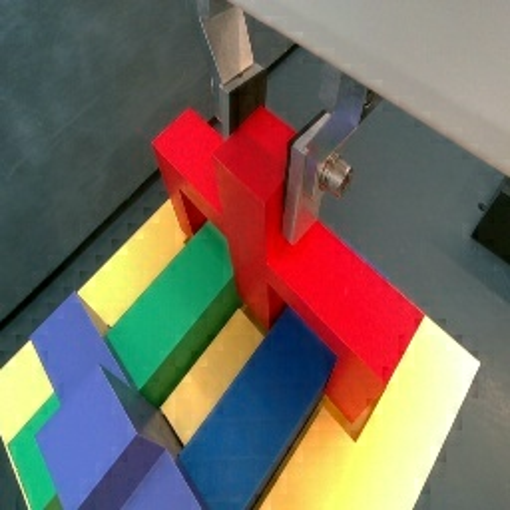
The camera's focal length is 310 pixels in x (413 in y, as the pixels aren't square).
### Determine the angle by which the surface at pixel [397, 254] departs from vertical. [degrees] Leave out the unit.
90

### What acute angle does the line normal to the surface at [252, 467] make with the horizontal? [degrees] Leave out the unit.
90

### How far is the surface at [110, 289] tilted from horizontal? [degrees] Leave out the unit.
1

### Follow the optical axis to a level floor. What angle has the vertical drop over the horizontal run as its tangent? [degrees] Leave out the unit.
57

